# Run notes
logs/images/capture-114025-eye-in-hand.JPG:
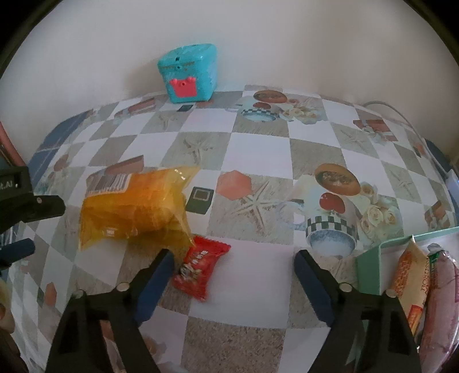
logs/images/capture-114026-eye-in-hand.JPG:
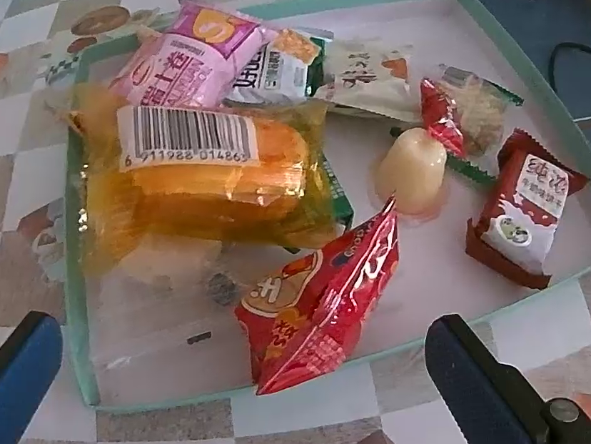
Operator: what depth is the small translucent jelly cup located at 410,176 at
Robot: 20.2cm
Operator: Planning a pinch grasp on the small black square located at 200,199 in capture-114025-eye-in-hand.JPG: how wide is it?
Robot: 2.0cm
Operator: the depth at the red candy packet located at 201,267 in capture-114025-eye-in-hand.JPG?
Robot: 10.9cm
